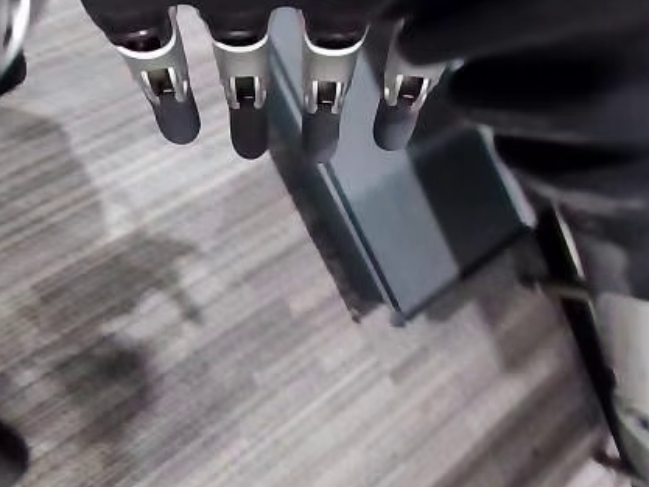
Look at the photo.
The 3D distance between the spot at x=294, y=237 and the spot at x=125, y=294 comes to 9.2 inches.
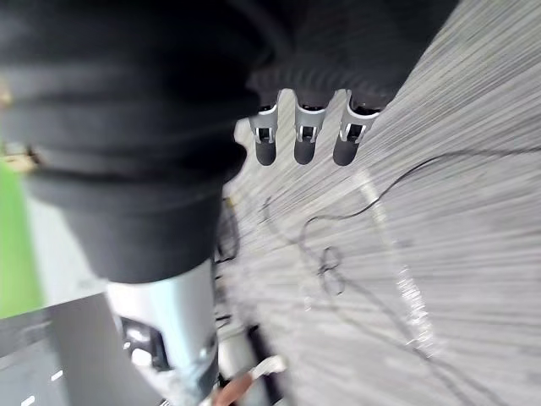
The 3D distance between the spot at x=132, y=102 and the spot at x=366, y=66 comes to 2.4 inches.
